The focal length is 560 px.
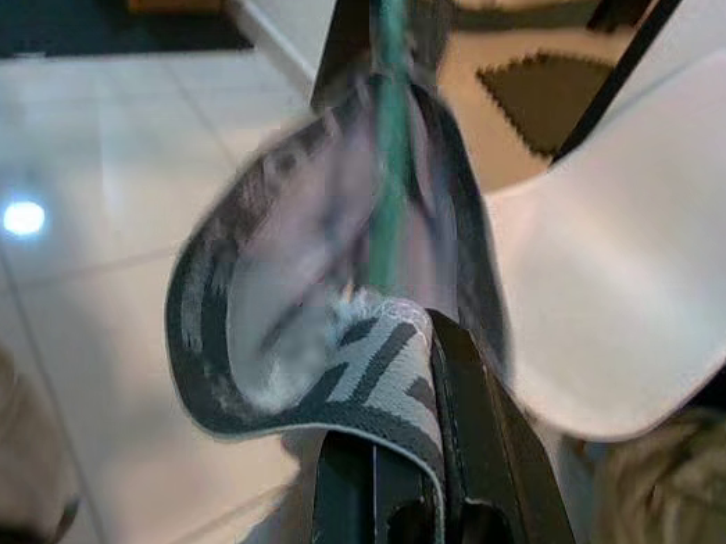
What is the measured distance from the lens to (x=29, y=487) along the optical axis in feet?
1.665

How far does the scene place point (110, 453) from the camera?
3.001ft

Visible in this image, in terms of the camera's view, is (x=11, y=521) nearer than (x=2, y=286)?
Yes

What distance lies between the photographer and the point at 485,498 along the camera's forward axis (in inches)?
2.51

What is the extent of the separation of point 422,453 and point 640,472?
102.2 centimetres

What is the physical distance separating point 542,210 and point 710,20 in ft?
1.228

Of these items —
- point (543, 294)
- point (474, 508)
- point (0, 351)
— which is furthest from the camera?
point (543, 294)

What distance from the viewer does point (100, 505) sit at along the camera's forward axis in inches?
34.08

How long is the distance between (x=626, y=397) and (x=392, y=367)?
0.762m

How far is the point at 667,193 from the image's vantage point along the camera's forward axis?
852 mm

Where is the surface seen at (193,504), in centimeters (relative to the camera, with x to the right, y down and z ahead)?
(-27.0, 37.0, 90.2)

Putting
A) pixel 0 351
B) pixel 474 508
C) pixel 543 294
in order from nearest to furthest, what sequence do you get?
pixel 474 508 → pixel 0 351 → pixel 543 294

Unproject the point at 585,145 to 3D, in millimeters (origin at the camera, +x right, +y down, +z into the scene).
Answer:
(370, -213, 922)

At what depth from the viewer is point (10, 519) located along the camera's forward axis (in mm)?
522

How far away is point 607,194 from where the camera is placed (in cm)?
90.7

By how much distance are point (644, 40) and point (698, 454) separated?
668 mm

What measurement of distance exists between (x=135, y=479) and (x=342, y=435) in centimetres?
95.7

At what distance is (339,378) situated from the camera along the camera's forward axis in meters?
0.081

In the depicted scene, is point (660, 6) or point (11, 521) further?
point (660, 6)

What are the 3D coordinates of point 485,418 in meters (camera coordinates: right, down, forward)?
(0.016, 0.019, 0.073)

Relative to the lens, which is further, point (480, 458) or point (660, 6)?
point (660, 6)

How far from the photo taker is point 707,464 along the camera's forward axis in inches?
34.21

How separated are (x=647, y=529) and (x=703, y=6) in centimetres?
81.7
